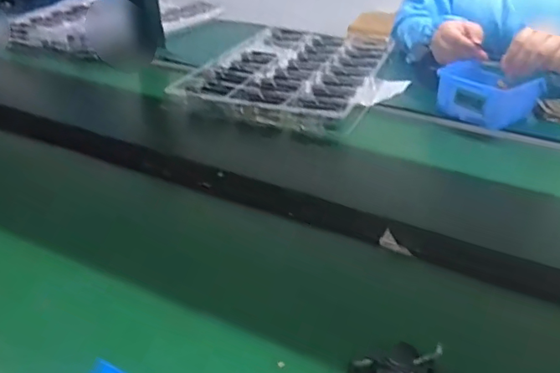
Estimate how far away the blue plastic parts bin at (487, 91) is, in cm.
80.2
